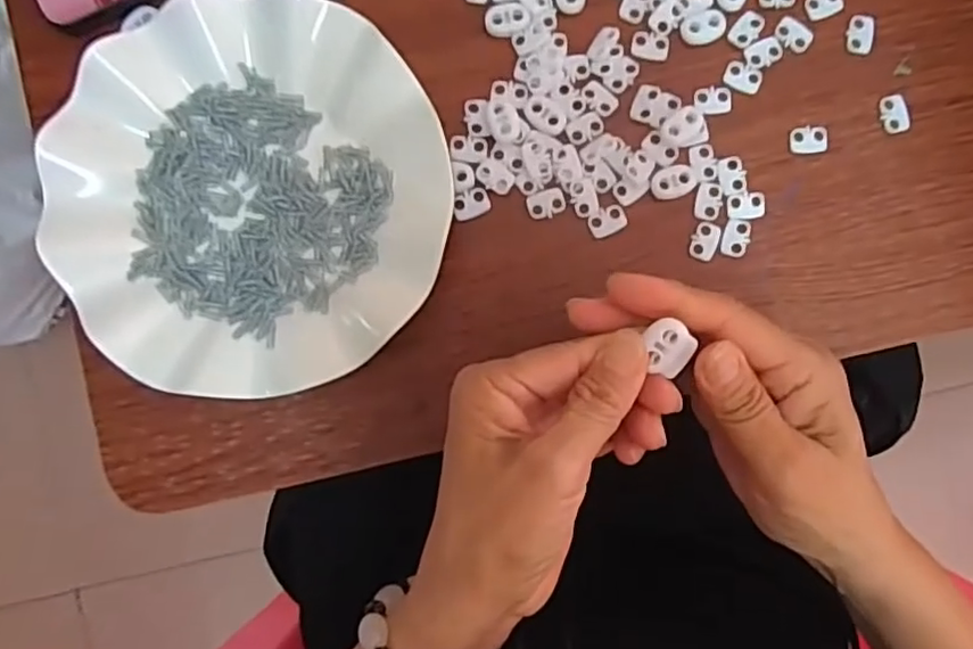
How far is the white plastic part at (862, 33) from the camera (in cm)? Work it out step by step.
Edge pixels: (860, 15), (860, 56)
Actual span ≈ 2.1 cm
Apparent span = 56 − 15 = 41 px
Focal length ≈ 680 px
Distance from the camera = focal length × actual span / apparent span = 680 × 2.1 / 41 = 34.8 cm
